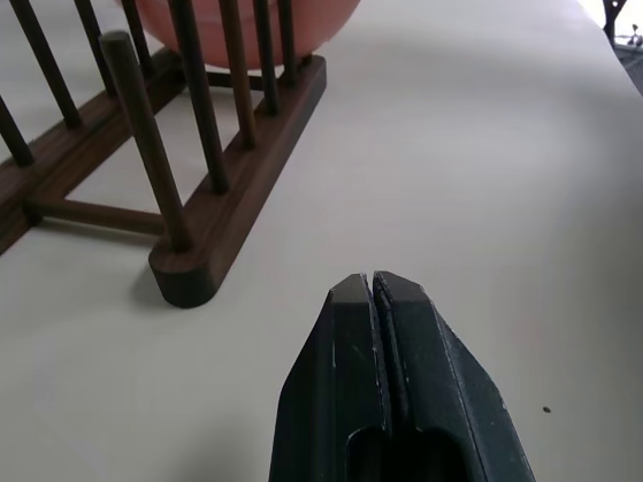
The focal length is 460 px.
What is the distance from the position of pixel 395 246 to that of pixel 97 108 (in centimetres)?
20.3

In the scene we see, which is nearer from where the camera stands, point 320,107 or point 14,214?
point 14,214

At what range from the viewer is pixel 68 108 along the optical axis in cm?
25.5

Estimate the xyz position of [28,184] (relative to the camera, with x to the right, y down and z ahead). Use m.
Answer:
(-0.143, -0.027, 0.221)

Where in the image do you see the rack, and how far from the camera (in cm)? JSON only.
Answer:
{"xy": [237, 201], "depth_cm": 20.8}

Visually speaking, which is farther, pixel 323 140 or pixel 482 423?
pixel 323 140

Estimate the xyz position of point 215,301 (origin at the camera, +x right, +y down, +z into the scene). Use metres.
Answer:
(-0.042, 0.024, 0.182)

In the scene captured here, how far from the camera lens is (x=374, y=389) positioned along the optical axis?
63 millimetres

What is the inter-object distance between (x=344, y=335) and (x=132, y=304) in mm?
137

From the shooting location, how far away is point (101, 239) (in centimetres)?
21.2

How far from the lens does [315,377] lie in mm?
66

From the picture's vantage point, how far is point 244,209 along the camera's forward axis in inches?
8.34

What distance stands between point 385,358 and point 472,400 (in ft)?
0.045

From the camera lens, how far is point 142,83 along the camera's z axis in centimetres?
15.0

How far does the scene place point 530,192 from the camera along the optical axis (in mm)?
235

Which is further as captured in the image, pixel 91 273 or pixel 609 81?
pixel 609 81

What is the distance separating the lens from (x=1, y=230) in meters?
0.210

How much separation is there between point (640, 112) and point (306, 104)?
0.228 metres
